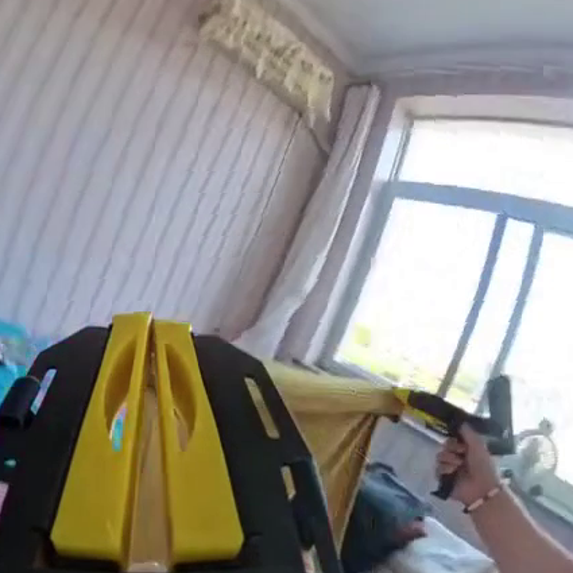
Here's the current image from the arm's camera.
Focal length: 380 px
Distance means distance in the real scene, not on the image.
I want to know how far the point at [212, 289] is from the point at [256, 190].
approx. 0.80 m
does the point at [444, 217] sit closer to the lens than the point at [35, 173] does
no
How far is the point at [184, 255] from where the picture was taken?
approx. 2.50 m
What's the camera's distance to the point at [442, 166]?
approx. 2.89 m
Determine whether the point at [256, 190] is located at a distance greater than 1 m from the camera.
yes
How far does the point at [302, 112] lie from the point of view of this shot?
approx. 2.79 m
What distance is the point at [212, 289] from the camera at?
approx. 2.73 m
